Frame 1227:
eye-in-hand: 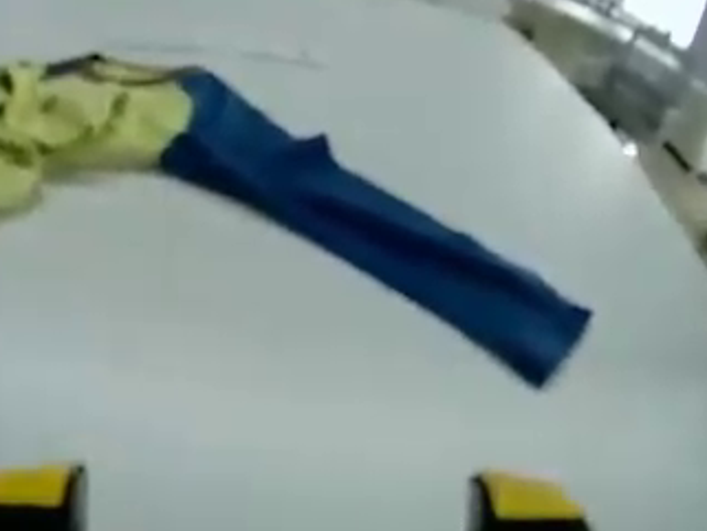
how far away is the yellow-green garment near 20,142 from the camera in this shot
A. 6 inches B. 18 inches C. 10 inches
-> C.
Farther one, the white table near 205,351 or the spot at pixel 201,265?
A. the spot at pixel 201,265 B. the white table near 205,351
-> A.
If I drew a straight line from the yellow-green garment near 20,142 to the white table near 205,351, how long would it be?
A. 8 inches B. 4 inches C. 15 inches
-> A.
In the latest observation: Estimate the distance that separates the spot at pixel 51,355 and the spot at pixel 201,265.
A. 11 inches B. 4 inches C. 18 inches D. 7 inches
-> B.
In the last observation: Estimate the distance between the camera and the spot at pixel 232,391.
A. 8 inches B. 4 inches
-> A.
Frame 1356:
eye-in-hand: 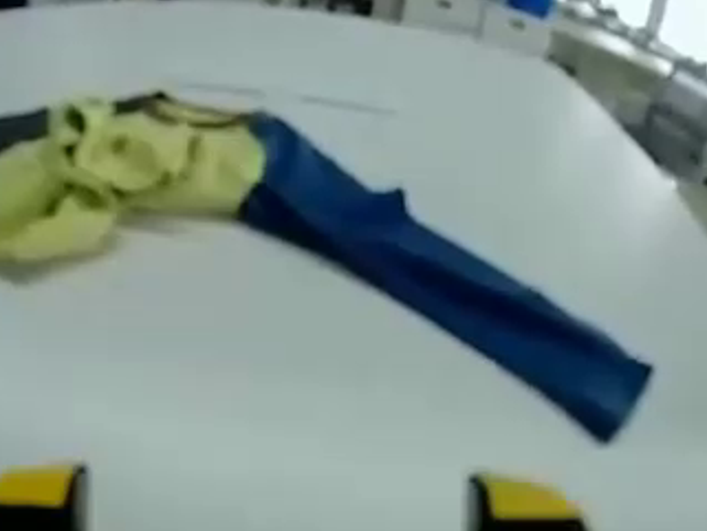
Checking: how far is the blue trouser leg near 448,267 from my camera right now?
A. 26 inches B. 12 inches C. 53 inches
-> B.
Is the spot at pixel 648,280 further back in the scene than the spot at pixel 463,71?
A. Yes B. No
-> B.
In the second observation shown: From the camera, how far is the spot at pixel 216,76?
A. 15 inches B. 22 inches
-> B.
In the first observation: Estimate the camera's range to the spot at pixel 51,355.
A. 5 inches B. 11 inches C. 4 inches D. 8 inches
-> D.
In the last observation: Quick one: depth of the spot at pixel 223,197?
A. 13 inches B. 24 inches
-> A.
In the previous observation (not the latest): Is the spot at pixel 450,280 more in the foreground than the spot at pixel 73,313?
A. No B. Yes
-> A.
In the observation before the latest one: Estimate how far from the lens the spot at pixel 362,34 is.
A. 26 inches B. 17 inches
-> A.
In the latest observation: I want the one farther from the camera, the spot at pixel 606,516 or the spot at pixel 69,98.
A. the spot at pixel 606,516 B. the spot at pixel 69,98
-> B.
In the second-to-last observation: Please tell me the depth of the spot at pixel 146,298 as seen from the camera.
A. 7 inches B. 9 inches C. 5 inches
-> B.
